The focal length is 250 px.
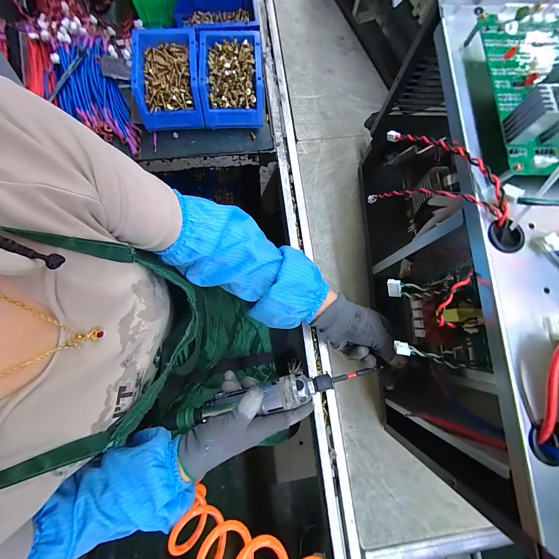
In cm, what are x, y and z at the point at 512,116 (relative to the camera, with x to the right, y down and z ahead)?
(18.6, -13.0, 20.2)

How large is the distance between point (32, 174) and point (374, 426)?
50.2cm

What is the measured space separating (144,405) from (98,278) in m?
0.136

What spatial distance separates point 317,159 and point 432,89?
0.780 feet

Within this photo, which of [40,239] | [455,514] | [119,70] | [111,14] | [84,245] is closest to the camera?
[40,239]

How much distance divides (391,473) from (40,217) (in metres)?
0.530

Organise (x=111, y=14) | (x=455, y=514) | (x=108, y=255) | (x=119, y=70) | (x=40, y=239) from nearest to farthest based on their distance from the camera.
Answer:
(x=40, y=239) → (x=108, y=255) → (x=455, y=514) → (x=119, y=70) → (x=111, y=14)

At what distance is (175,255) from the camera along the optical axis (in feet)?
0.960

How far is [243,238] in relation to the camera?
0.327 meters

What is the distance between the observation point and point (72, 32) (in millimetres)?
481

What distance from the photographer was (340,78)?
545mm

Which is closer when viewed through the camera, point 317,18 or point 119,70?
point 119,70

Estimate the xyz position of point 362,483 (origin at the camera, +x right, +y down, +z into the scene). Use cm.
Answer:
(12.7, 31.5, 39.0)

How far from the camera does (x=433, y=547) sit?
0.392 metres

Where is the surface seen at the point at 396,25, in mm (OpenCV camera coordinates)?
(243, -528, 526)

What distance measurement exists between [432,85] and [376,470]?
2.187 feet

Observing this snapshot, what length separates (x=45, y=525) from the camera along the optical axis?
255mm

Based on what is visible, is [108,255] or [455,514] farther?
[455,514]

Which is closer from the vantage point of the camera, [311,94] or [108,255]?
[108,255]

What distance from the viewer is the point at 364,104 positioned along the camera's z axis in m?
0.526

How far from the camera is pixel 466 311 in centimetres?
25.5

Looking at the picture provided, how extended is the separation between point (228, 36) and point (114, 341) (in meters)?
0.536

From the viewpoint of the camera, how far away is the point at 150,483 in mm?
279
